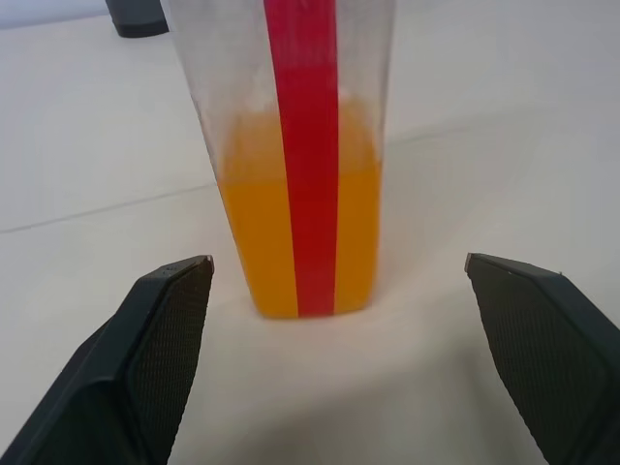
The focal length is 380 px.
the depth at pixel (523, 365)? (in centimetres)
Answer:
7.6 cm
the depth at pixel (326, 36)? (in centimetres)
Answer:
7.4 cm
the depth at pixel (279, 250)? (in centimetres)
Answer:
10.7 cm
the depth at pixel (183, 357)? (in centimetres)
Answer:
7.8 cm
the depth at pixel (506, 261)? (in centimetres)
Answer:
9.2 cm
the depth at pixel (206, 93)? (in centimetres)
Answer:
8.3 cm
